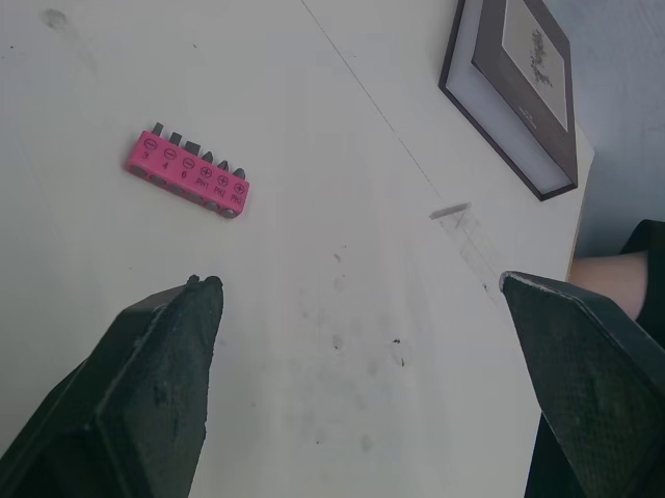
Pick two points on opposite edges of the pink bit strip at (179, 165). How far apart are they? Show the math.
Real span ≈ 4.7 cm
Endpoints: (135, 143), (247, 199)
Apparent span = sqrt((247 - 135)^2 + (199 - 143)^2) = 125 px
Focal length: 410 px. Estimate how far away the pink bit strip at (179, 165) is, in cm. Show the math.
Depth = focal length * real span / apparent span = 410 * 4.7 / 125 = 15.4 cm
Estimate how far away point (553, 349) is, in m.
0.08
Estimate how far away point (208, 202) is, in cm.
16.4
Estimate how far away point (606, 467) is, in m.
0.07
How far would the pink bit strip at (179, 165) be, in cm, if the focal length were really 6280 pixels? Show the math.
Depth = focal length * real span / apparent span = 6280 * 4.7 / 125 = 236.1 cm
